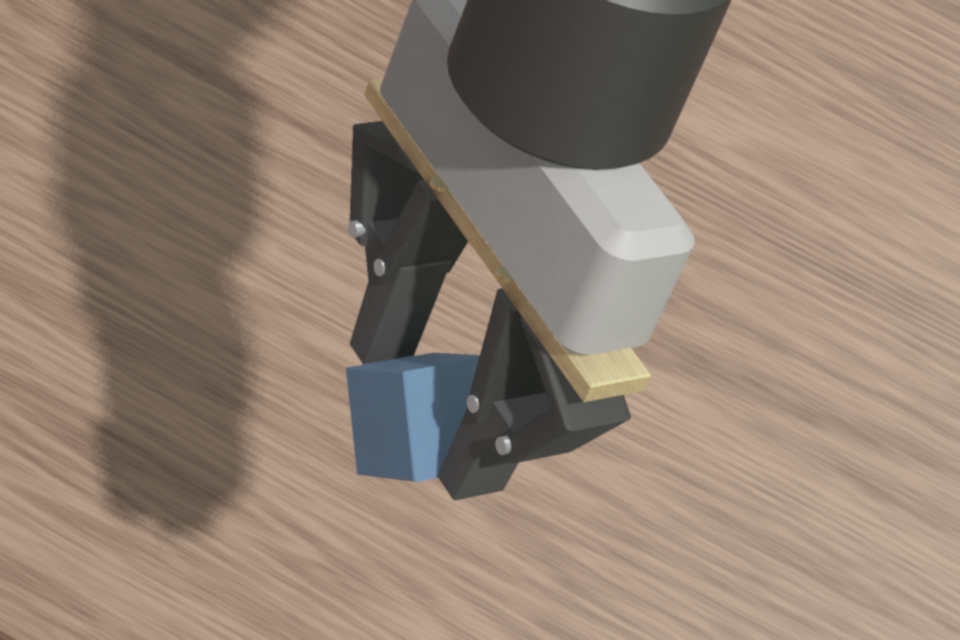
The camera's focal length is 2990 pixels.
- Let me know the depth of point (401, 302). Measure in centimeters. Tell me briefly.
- 79.0 centimeters or so.
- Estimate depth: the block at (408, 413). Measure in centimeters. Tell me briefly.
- 77.5 centimeters from the camera.
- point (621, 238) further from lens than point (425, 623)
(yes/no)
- no
